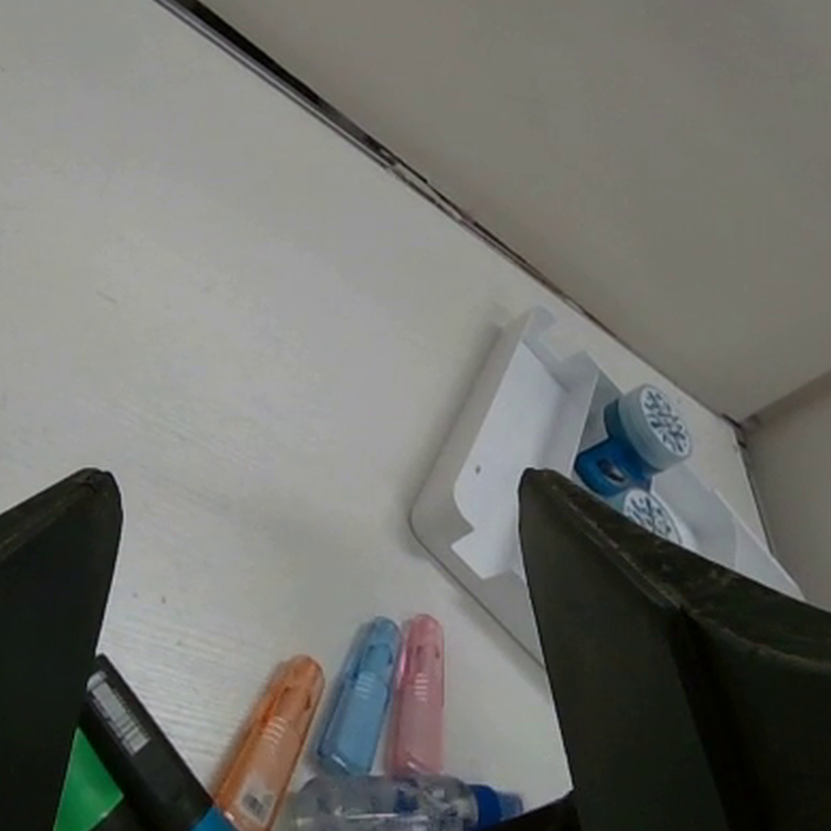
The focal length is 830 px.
Question: which object is farther from the fingertips, the pink case at (x=419, y=679) or the small bottle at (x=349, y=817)? just the name please.
Answer: the pink case

Question: Would moving the gripper ahead by 92 millimeters leave its fingertips short of the blue case at (x=358, y=710)? Answer yes or no.
Answer: no

Question: Would moving the gripper to the right take it toward the blue case at (x=358, y=710)? Answer yes or no.
Answer: yes

